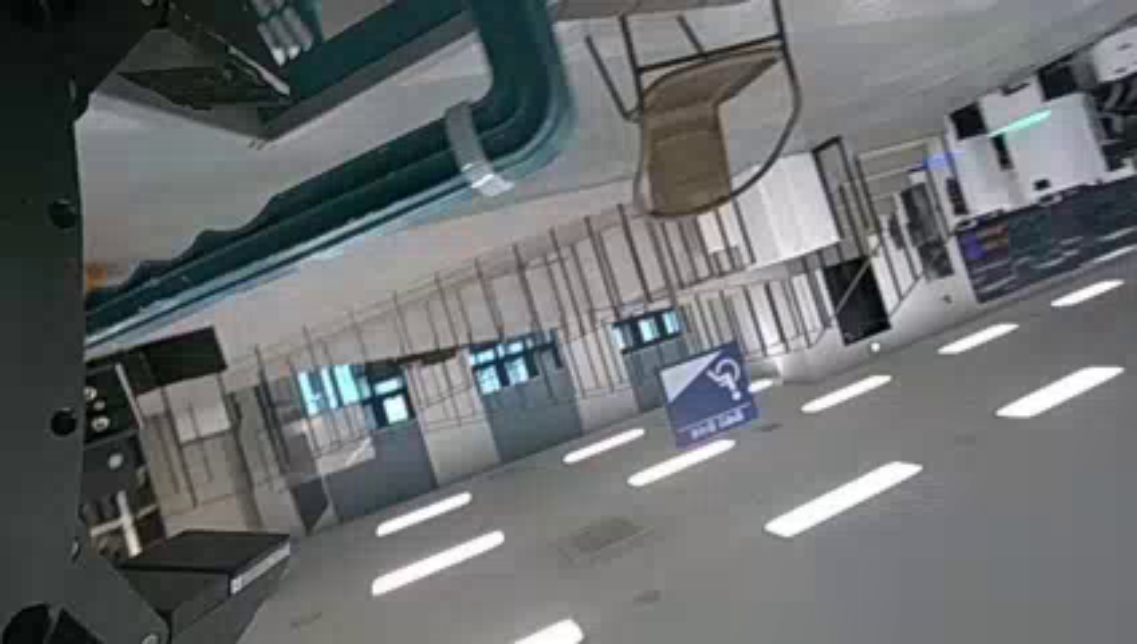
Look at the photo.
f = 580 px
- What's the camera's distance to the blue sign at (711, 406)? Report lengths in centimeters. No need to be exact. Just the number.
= 380
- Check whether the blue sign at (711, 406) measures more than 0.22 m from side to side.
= Yes.
